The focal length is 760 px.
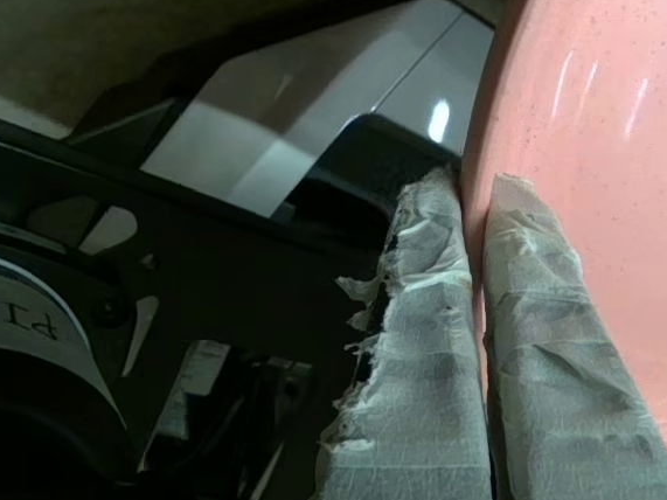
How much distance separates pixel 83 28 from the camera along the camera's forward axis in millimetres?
666

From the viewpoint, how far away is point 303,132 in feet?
1.58

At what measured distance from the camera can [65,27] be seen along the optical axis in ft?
2.17

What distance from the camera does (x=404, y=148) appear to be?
525mm

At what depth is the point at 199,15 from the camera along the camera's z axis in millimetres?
712

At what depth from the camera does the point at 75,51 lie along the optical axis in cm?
67.3

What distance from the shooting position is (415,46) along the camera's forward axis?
1.590 ft

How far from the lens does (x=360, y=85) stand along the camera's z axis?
48.1cm

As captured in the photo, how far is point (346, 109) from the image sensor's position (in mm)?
485
